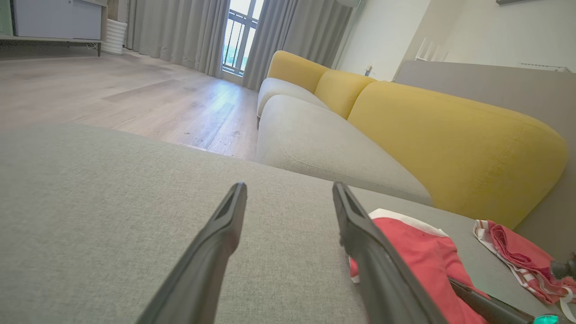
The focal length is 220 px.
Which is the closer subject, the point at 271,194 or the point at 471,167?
the point at 271,194

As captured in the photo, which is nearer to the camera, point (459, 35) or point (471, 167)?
point (471, 167)

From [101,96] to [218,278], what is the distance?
178.8 cm

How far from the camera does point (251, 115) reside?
2.08 m

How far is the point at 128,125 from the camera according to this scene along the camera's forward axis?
1130 millimetres

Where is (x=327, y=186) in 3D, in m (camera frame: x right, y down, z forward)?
(0.075, 0.028, 0.415)

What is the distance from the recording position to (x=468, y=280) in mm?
238

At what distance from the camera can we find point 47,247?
15.5 centimetres

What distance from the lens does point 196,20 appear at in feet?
9.82

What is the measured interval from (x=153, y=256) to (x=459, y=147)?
2.949 ft

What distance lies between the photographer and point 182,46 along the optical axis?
3106 millimetres

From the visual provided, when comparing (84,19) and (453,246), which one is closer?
(453,246)

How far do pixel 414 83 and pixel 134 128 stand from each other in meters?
1.75

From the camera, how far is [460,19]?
155.7 cm

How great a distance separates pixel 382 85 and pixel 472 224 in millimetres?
1120

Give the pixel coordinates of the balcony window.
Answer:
[238,38]

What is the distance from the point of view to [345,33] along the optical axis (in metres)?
3.19

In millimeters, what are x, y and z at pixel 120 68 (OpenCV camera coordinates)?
(-1585, -976, 2027)
